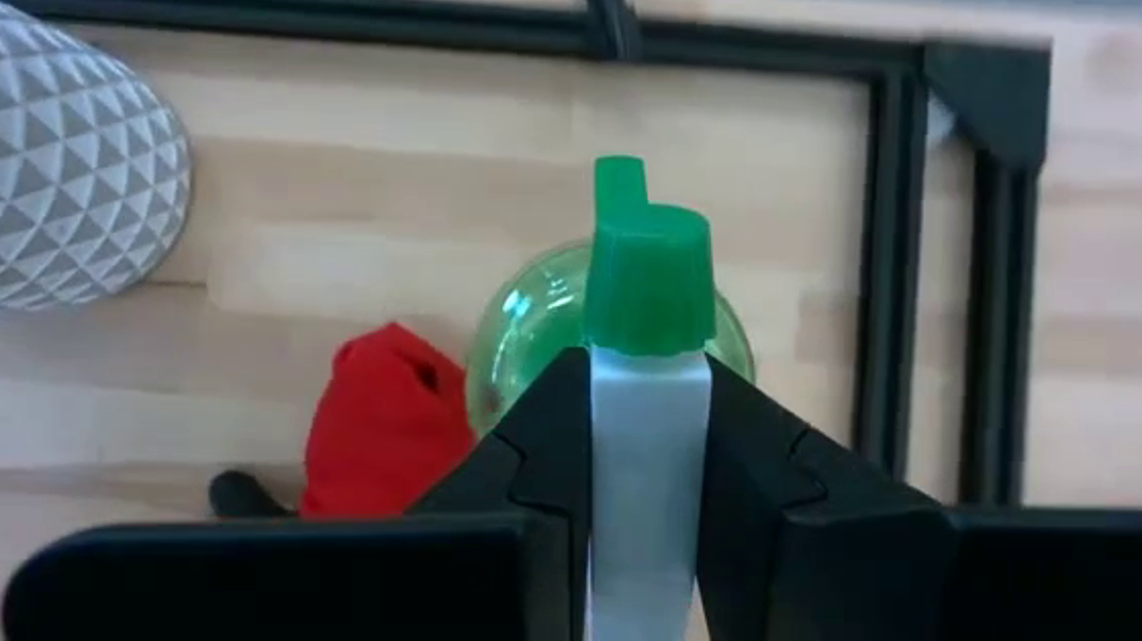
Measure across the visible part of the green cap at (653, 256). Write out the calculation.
Physical size: about 1.5 cm
Edge pixels: (593, 256), (709, 256)
Apparent size = 709 - 593 = 116 px
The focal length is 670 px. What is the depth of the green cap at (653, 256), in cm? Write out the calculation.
Depth = focal length * physical size / apparent size = 670 * 1.5 / 116 = 8.7 cm
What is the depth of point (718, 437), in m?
0.08
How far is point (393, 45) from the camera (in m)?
0.34
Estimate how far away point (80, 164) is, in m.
0.26
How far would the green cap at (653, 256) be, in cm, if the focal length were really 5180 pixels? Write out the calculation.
Depth = focal length * physical size / apparent size = 5180 * 1.5 / 116 = 67.0 cm
